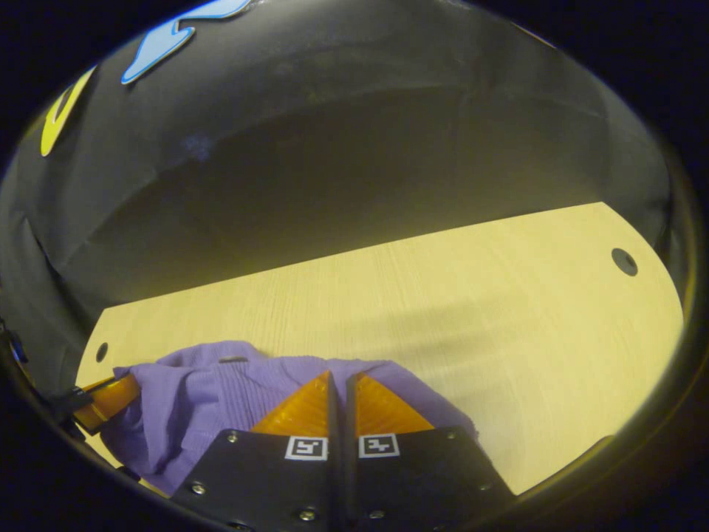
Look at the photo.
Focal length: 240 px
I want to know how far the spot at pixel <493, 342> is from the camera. That's 15.6 centimetres.
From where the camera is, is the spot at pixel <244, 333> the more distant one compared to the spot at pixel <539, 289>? Yep.
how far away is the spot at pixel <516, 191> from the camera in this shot Maybe 24.2 centimetres.
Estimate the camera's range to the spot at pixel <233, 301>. That's 26.5 centimetres.
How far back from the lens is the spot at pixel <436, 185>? Estimated at 23.6 centimetres.
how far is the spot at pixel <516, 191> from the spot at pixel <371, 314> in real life 25.5 centimetres or so.
